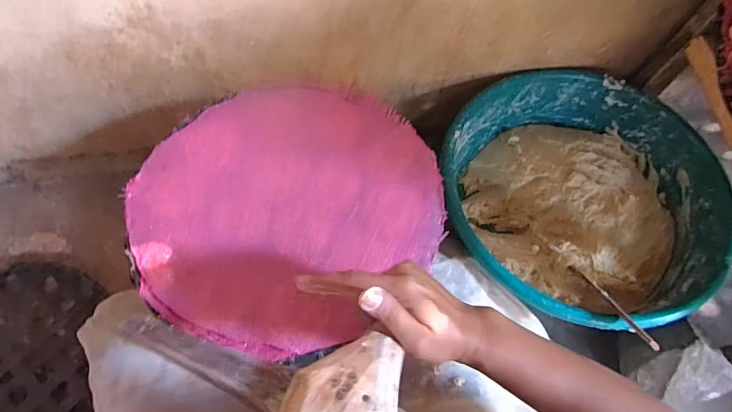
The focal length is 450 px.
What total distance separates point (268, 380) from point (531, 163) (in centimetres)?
63.2

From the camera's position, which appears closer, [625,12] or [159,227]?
[159,227]

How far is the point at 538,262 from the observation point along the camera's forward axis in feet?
2.243

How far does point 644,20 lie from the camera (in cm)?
71.3

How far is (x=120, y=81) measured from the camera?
0.653 m

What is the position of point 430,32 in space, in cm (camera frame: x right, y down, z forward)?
(9.6, -26.0, 66.8)

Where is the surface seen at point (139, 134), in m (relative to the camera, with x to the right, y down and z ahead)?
(-0.378, -0.120, 0.745)

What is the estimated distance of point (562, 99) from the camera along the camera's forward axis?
811 mm

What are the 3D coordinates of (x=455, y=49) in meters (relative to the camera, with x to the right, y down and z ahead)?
(0.141, -0.247, 0.706)

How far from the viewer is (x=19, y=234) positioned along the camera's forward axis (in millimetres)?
778

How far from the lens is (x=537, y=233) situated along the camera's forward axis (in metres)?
0.735

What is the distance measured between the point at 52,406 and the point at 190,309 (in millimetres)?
368

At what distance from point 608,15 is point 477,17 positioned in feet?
0.701

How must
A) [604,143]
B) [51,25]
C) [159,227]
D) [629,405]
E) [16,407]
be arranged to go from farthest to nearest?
[604,143] > [16,407] > [51,25] > [159,227] > [629,405]

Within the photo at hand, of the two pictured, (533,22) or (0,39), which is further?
(533,22)

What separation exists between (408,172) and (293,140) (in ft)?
0.498

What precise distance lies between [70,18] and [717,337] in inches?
42.34

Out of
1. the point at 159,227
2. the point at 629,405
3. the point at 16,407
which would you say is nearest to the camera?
the point at 629,405

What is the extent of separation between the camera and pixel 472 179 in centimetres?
84.3

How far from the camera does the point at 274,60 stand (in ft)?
2.197

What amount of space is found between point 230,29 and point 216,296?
36.0 cm

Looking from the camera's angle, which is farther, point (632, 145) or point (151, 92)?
point (632, 145)

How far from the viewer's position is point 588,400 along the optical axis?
0.361 metres
